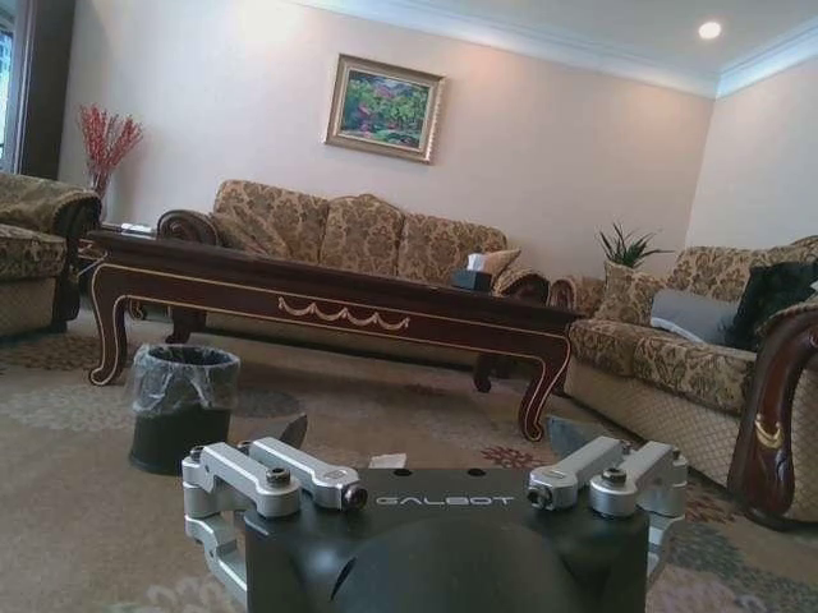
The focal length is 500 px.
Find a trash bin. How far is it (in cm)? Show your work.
Location: (180, 383)
Endpoints: (132, 405), (228, 415)
Apparent size = sqrt((228 - 132)^2 + (415 - 405)^2) = 97 px
Actual size ≈ 21.1 cm
Depth = focal length * actual size / apparent size = 500 * 21.1 / 97 = 108.8 cm
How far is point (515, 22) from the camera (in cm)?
372.3
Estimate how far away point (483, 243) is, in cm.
353.5
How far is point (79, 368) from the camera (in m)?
1.805
